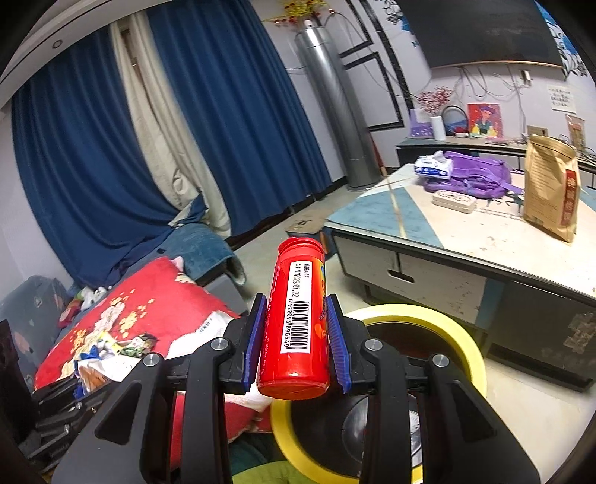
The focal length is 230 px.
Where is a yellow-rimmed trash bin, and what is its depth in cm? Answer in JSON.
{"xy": [307, 427], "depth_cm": 26.1}
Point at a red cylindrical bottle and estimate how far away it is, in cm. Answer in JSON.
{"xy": [294, 357], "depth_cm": 8.1}
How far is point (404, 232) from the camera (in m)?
0.605
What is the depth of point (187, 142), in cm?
153.8
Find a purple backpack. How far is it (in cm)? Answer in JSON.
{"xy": [476, 177], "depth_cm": 60.1}
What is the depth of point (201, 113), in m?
1.531
